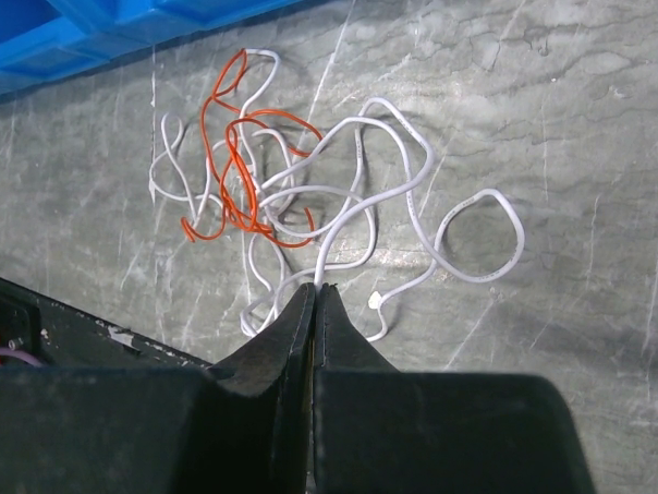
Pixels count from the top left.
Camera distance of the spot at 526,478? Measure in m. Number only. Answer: 0.029
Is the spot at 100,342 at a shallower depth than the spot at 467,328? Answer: no
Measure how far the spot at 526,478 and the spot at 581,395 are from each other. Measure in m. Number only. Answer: 0.188
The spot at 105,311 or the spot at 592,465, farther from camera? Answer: spot at 105,311
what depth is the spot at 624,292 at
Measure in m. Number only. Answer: 0.169
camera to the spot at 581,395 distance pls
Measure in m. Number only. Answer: 0.183
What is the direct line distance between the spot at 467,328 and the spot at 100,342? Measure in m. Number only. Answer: 0.300
